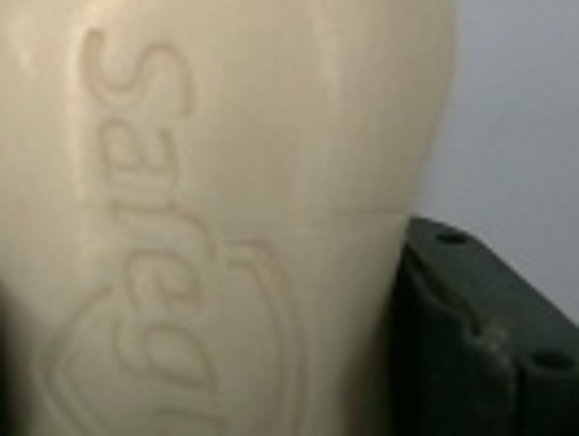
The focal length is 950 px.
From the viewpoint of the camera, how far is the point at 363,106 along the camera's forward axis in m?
0.072

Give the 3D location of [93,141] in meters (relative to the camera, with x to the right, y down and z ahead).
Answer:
(-0.014, -0.005, 0.067)

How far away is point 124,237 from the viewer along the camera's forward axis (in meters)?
0.068

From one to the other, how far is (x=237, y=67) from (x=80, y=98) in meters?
0.011

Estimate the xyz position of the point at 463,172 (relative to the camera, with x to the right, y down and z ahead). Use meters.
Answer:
(0.024, -0.007, 0.146)

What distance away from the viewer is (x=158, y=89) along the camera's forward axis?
0.067m

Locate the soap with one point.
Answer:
(202, 237)

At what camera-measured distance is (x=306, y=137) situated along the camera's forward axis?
7.0 centimetres

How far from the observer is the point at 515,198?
0.147m

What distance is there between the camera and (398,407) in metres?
0.082

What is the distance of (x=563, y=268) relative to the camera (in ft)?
0.487

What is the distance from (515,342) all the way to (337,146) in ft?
0.060

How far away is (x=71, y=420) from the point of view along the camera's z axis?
0.229 ft
